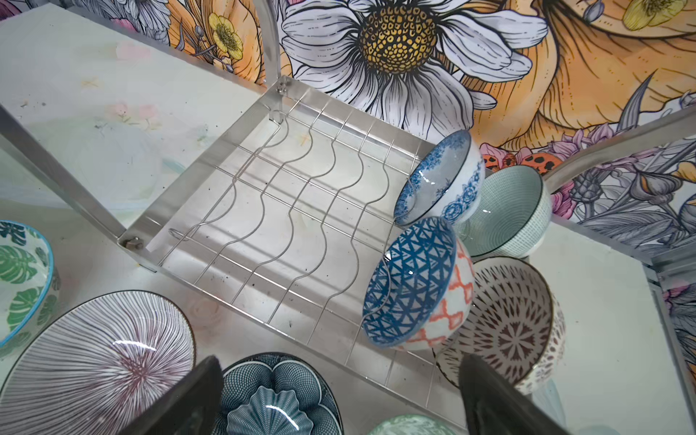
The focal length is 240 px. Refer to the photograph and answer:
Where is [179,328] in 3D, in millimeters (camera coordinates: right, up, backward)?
(-130, -74, -195)

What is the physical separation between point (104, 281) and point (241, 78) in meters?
0.39

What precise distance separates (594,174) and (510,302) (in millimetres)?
295

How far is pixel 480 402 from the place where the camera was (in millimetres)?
79

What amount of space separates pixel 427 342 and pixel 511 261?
11.0 centimetres

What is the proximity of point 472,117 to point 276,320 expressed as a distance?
38.4cm

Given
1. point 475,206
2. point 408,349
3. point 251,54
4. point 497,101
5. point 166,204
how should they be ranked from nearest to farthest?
point 408,349
point 166,204
point 475,206
point 497,101
point 251,54

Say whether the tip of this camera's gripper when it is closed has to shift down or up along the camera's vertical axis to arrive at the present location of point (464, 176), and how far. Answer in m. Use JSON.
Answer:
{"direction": "up", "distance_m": 0.097}

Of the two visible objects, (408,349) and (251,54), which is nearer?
(408,349)

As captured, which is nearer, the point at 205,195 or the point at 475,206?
the point at 475,206

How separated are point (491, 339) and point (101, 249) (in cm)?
41.2

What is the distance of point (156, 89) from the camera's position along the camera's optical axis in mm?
384

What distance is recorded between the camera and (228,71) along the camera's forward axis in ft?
1.52

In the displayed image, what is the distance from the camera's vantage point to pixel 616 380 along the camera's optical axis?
0.973 feet

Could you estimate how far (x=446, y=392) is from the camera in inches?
10.13

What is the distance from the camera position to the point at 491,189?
0.994 ft

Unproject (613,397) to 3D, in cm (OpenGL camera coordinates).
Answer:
(32.2, -18.4, -28.6)

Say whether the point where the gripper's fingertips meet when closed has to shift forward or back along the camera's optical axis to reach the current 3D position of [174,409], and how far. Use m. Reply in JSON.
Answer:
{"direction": "back", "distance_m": 0.027}

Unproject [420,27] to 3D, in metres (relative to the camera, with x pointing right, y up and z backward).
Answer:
(0.102, 0.243, -0.310)

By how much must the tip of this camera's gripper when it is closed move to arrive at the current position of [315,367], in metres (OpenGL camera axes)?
(-0.025, -0.077, -0.148)

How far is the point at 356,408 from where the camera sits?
0.761 ft

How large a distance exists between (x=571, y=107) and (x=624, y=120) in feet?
0.20

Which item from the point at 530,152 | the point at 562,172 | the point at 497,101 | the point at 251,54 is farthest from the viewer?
the point at 251,54

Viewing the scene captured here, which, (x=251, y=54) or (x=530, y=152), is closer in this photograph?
(x=530, y=152)

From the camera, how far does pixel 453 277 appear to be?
0.17 meters

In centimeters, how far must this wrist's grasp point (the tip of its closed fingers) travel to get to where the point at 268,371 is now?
13.1

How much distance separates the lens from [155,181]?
30.9 centimetres
